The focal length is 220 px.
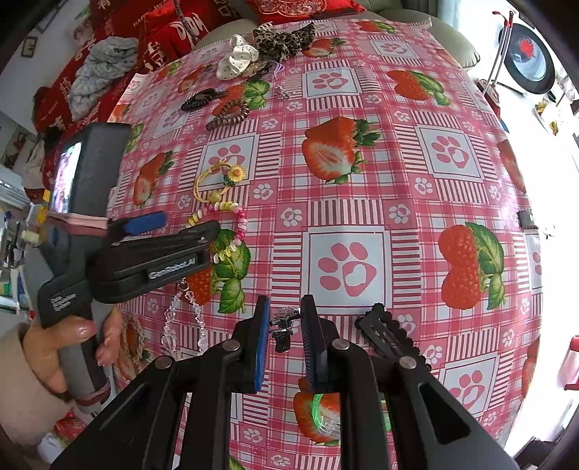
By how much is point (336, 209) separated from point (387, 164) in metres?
0.070

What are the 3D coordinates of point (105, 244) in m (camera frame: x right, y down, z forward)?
(-0.101, -0.001, 0.096)

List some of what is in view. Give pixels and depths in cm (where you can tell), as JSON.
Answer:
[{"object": "small silver-and-black ornament", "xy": [283, 319]}, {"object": "black hair clip", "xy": [383, 328], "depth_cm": 15.2}]

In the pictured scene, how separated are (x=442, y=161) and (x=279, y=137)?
0.584 ft

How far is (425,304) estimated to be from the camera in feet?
0.497

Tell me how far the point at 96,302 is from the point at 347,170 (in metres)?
0.222

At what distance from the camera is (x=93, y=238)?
8.7 cm

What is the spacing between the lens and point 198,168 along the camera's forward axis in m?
0.244

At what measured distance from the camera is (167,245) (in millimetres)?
138

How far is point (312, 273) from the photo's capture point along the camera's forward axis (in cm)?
18.2

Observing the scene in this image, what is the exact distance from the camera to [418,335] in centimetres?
14.7

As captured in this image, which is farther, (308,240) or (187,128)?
(187,128)

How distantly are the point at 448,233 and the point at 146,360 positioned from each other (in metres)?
0.348

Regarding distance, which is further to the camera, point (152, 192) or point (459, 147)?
point (152, 192)

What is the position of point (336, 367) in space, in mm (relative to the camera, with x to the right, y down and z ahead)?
(18, 43, 69)

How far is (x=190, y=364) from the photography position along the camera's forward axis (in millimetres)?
66

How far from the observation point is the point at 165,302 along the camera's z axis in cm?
21.2

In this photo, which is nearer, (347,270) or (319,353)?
(319,353)
